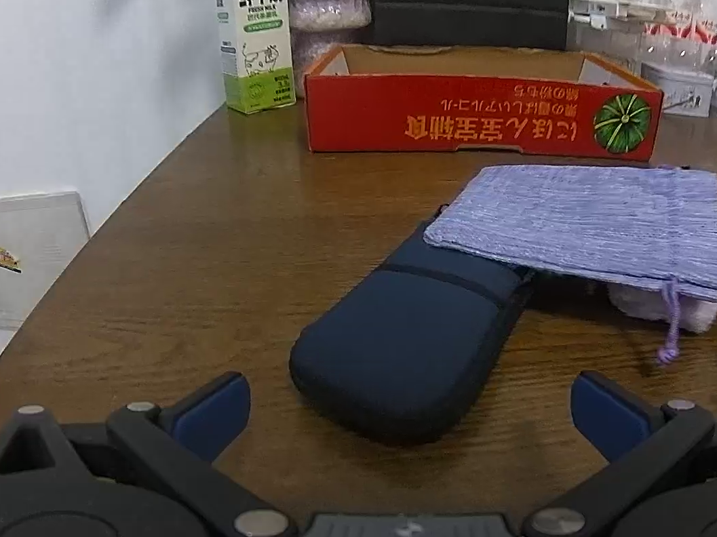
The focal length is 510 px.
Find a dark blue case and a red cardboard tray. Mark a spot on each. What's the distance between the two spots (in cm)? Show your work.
Dark blue case: pixel (406, 352), depth ≈ 17.8 cm
Red cardboard tray: pixel (481, 117), depth ≈ 41.9 cm
Gap across the image ≈ 16.2 cm
Depth gap = 41.9 − 17.8 = 24.1 cm
Straight-line distance = √(gap across the image² + depth gap²) = √(16.2² + 24.1²) = 29.0 cm
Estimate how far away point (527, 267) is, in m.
0.222
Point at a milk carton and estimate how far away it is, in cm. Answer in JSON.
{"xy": [252, 24], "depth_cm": 53.2}
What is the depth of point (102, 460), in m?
0.079
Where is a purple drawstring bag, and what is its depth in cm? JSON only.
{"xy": [589, 222], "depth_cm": 23.3}
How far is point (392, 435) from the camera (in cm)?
16.5
